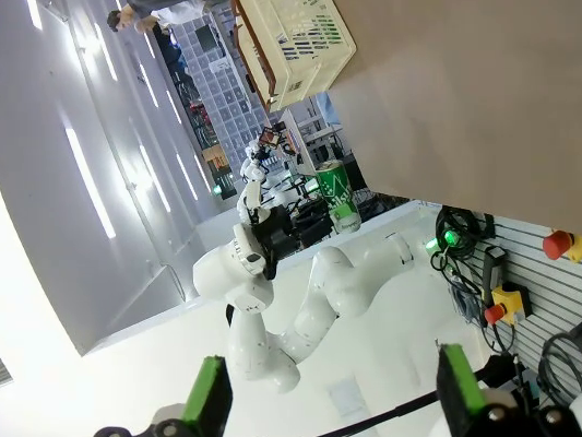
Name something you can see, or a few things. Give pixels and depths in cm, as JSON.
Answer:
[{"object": "basket", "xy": [292, 34], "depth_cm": 80.3}]

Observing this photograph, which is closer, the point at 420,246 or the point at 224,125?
the point at 420,246

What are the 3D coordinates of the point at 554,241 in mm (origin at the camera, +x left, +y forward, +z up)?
(-379, 481, -30)

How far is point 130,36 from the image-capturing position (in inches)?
219.31

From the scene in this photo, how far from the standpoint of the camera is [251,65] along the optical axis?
1163 mm

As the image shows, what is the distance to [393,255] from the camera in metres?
1.049

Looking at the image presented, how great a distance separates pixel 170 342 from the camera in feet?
6.758

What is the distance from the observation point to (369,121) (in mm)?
971

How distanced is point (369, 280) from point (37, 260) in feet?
6.591

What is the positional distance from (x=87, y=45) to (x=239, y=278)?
4555 mm

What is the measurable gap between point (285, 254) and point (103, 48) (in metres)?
4.994

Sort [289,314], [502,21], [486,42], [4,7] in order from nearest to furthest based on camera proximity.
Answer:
1. [502,21]
2. [486,42]
3. [289,314]
4. [4,7]

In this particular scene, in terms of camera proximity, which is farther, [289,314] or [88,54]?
[88,54]

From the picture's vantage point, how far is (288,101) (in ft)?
3.654

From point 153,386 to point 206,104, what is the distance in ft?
19.073

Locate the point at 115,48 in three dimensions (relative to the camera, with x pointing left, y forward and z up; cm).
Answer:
(251.7, 491.6, 244.1)

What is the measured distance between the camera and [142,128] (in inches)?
201.38

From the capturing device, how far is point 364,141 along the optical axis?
107.4 cm
